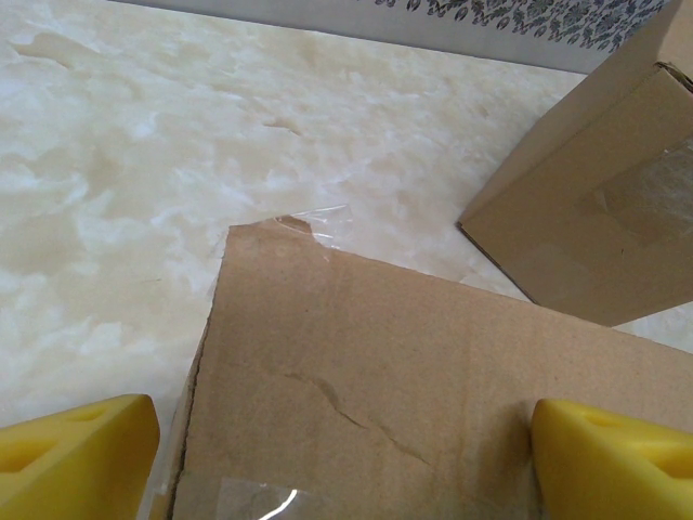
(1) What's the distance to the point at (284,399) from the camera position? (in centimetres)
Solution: about 8.3 centimetres
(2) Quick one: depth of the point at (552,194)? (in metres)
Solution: about 0.277 metres
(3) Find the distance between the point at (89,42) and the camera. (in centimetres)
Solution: about 26.3 centimetres
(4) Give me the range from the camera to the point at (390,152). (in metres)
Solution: about 0.325 metres
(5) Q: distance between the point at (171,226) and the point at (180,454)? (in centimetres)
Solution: about 17.9 centimetres
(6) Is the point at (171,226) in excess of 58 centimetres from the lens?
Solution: no
